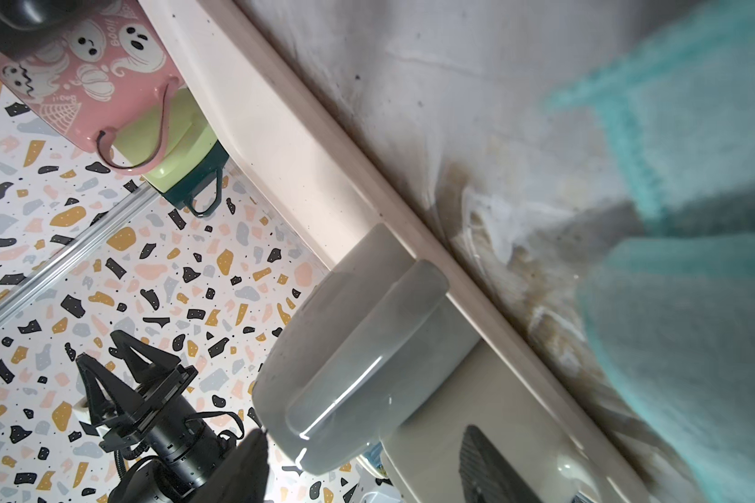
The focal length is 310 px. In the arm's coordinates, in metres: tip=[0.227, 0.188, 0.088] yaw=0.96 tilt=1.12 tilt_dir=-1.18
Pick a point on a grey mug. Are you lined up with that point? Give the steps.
Grey mug: at (359, 348)
Where the gripper would land if lowered straight down: (516, 278)
Error right in the image ≈ -0.020 m
Error up in the image ≈ -0.010 m
Image right, in the arm's axes = (cos(yaw), sin(yaw)) = (cos(0.96), sin(0.96)) = (0.574, 0.819)
Image up, in the arm's axes = (-sin(yaw), cos(yaw)) = (-0.819, 0.574)
Move = error right × image right + error up × image up = -0.020 × (0.574, 0.819) + (-0.010) × (-0.819, 0.574) = (-0.003, -0.022) m
Target = tip + move = (0.227, 0.188) + (-0.003, -0.022) = (0.224, 0.166) m
Distance to move = √((-0.003)² + (-0.022)²) = 0.022 m
Lined up (within 0.02 m)? 0.022 ≥ 0.02, so no
